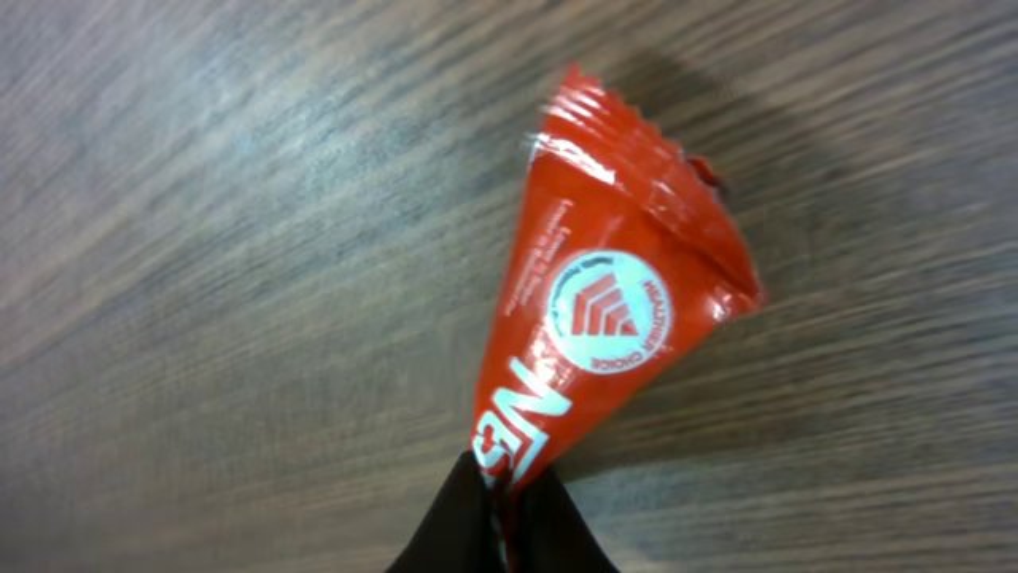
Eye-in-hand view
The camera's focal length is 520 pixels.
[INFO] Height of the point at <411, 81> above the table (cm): 0.0
